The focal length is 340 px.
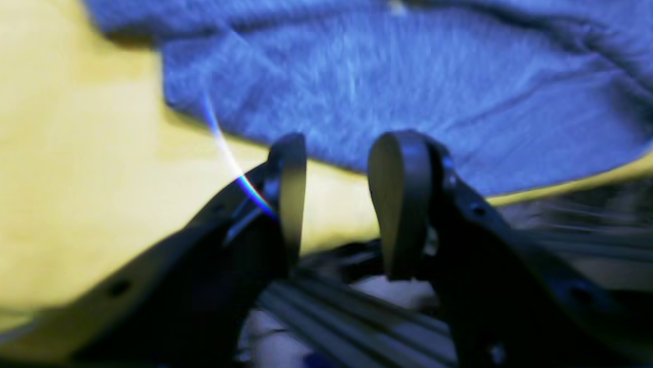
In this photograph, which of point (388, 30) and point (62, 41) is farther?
point (388, 30)

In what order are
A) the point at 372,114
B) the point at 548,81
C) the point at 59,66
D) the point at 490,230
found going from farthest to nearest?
the point at 548,81, the point at 372,114, the point at 59,66, the point at 490,230

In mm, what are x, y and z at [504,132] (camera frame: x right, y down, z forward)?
(126, -36, 229)

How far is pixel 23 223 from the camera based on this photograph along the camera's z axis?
12.9 cm

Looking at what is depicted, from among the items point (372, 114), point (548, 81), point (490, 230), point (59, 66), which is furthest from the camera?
point (548, 81)

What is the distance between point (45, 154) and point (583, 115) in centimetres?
35.6

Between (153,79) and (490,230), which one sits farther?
(153,79)

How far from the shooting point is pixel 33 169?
0.130 metres

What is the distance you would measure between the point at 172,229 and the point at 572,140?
0.298 m

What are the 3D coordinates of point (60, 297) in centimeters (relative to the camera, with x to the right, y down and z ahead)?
(-9.8, 4.2, 13.3)

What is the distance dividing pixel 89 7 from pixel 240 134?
0.071 meters

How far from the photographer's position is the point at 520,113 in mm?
238

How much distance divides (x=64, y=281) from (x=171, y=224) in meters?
0.040

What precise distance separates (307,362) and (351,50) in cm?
28.9

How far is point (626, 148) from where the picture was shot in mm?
299

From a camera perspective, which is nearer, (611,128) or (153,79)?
(153,79)

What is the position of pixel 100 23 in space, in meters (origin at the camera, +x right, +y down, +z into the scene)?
(-0.086, -0.061, 0.135)

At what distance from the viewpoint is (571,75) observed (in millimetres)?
266

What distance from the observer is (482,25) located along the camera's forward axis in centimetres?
22.3

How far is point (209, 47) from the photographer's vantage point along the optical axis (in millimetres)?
151

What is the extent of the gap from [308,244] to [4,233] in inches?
4.48

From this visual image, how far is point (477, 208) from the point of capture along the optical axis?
81 mm

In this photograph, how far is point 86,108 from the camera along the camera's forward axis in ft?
0.446
